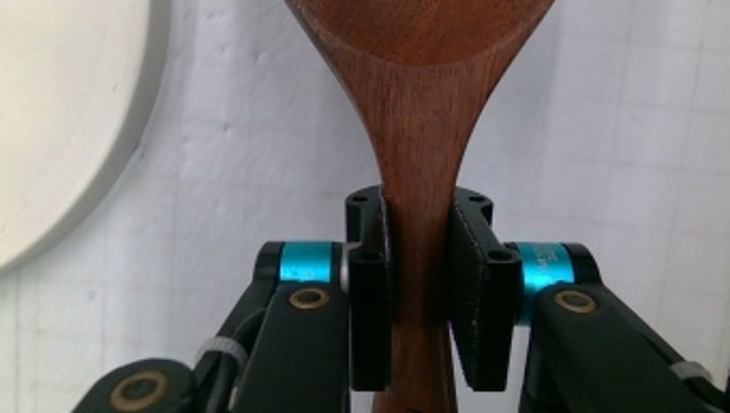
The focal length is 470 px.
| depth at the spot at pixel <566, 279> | 2.8 inches |
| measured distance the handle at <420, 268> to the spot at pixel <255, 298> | 1.2 inches |
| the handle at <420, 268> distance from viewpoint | 3.4 inches |
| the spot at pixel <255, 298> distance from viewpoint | 2.8 inches |
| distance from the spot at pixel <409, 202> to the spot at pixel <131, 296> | 4.7 inches |
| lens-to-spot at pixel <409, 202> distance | 3.4 inches |
